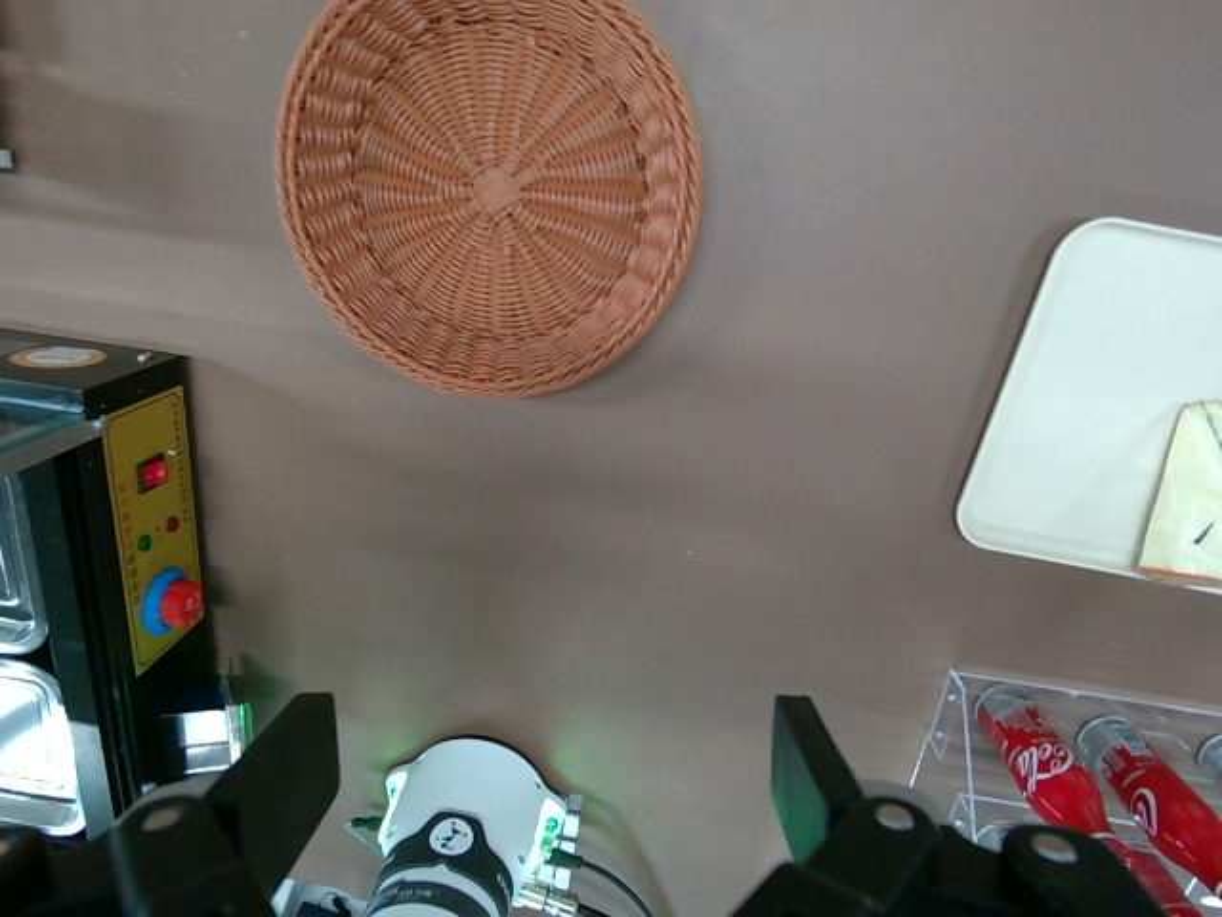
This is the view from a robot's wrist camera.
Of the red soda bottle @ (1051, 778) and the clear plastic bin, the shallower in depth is the red soda bottle.
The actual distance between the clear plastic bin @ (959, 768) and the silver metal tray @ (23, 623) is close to 84 cm.
